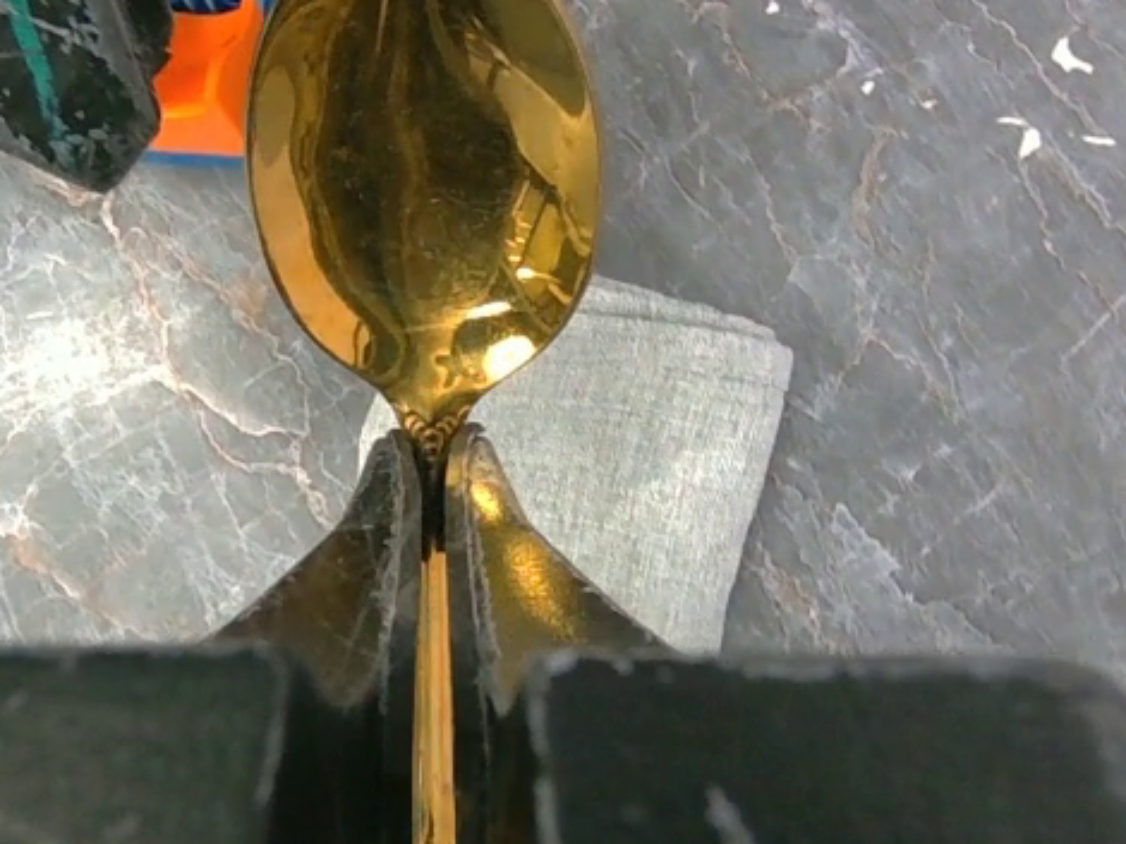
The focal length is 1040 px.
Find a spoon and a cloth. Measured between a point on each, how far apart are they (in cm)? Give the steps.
Spoon: at (422, 109), depth ≈ 11.8 cm
Cloth: at (628, 423), depth ≈ 22.4 cm
Gap in the image plane ≈ 6.1 cm
Depth gap = 22.4 - 11.8 = 10.6 cm
Distance = √(gap in the image plane² + depth gap²) = √(6.1² + 10.6²) = 12.2 cm
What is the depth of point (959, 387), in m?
0.250
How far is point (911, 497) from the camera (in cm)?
24.6
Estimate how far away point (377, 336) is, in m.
0.126
